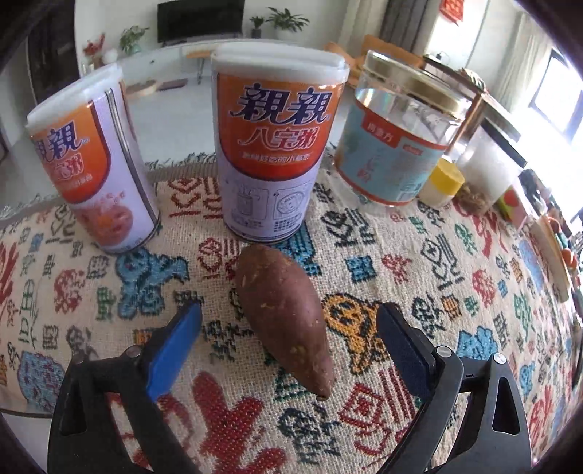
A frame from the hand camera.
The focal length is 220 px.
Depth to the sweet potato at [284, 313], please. 9.9 cm
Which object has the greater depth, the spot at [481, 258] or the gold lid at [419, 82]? the spot at [481, 258]
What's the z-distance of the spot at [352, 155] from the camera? 16.3 cm
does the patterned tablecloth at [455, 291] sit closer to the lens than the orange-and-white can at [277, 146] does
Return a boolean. false
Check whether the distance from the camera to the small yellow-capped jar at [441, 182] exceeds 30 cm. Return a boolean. false
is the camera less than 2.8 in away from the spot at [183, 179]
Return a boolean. false
